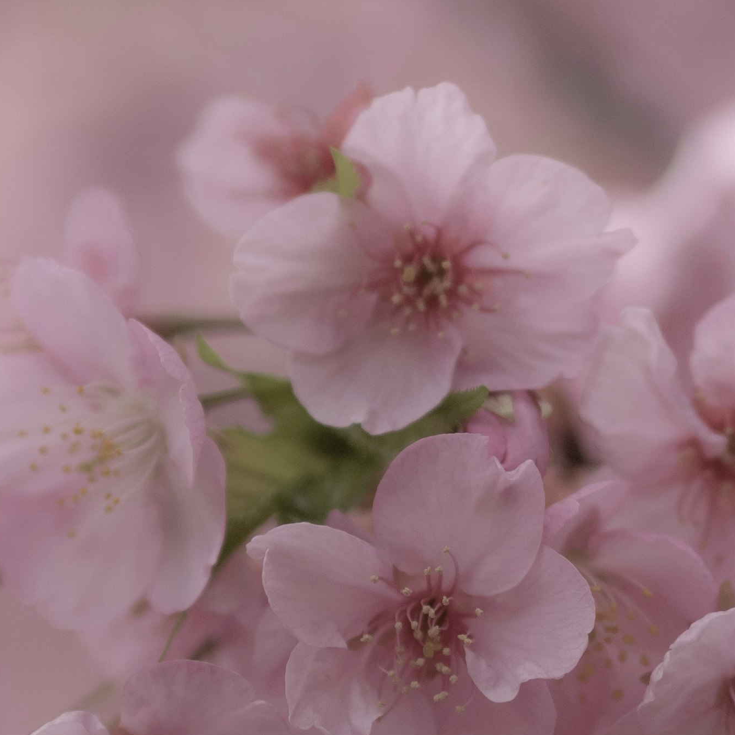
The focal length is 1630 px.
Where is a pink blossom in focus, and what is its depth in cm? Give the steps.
Location: (428, 266)
Edge pixels: (252, 326), (605, 212)
Size in the image = √((605 - 252)² + (326 - 212)²) = 371 px
Physical size ≈ 3.1 cm
Distance = focal length · physical size / size in the image = 1630 · 3.1 / 371 = 13.6 cm
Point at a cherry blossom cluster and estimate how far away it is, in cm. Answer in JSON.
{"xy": [412, 632], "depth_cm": 13.2}
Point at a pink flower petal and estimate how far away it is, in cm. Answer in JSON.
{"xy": [212, 727], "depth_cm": 13.3}
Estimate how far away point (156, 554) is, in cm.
13.8
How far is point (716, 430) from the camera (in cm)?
14.9
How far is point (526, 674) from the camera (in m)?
0.13
